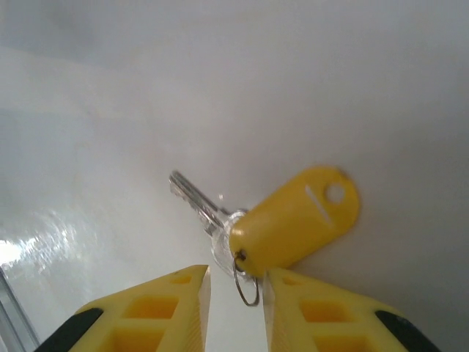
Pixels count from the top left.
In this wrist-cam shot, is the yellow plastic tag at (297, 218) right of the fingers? yes
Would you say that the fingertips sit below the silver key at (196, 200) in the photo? Yes.
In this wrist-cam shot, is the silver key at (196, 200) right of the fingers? no
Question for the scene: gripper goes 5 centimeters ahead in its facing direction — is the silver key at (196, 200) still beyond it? no
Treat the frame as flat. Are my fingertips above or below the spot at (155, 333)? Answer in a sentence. The fingertips appear above the spot at (155, 333) in the frame.
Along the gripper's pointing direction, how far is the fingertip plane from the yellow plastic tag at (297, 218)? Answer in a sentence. The gripper's remaining advance to be level with the yellow plastic tag at (297, 218) is 0.6 centimeters.
